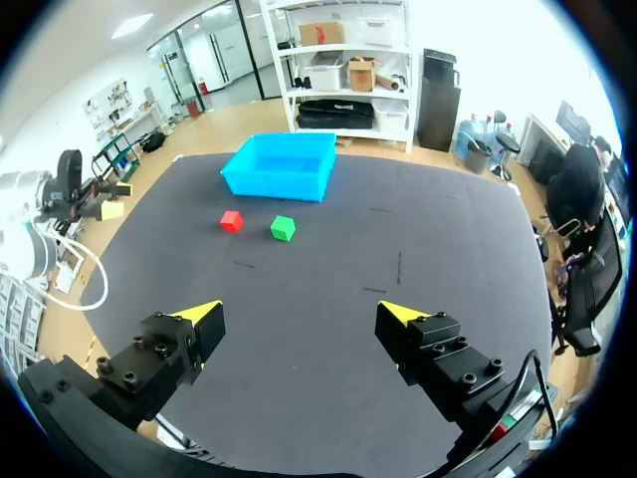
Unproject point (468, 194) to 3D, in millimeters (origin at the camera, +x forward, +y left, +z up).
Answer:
(377, -370, 87)

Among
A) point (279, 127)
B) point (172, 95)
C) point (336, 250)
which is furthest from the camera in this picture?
point (172, 95)

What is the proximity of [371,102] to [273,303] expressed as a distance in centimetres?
190.8

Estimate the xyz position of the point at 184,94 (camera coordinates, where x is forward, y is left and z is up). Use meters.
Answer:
(3.272, 2.674, 3.012)

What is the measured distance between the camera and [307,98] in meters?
1.839

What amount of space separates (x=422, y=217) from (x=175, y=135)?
4.230m

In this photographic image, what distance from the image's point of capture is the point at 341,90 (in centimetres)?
137.2

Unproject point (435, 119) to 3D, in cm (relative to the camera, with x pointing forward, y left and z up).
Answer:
(138.9, -111.1, 98.5)

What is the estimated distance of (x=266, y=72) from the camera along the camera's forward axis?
275.7cm

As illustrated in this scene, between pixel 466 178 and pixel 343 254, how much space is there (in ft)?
1.265

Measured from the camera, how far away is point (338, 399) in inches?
8.11

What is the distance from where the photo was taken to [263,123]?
2422mm

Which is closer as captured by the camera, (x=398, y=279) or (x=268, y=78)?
(x=398, y=279)

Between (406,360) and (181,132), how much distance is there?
430.4 cm

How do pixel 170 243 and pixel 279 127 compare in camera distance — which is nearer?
pixel 170 243

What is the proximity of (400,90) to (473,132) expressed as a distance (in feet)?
2.460

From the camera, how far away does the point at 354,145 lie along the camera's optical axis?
1.775 meters

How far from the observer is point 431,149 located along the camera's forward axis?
1.618m

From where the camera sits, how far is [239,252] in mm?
376

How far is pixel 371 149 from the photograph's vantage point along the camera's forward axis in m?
1.701

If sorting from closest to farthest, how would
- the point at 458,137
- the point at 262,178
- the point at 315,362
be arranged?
the point at 315,362
the point at 262,178
the point at 458,137

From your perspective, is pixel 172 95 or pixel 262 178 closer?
pixel 262 178

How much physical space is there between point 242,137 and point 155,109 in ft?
9.798
